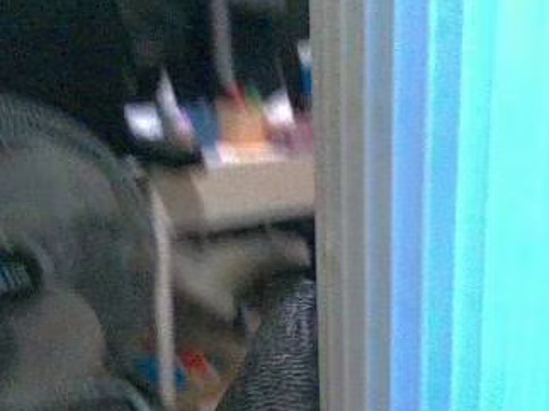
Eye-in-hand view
The camera sees the spot at [89, 354] at a depth of 102 cm.
As far as I can tell, the spot at [43, 320] is 96 cm from the camera.
The spot at [279, 326] sits 7 cm from the camera.
From where the picture was taken, the spot at [79, 174] is about 102 cm away.
Of the spot at [133, 247] and the spot at [507, 58], the shallower in depth is the spot at [507, 58].
The distance between the lens and the spot at [5, 174] is 97 cm.
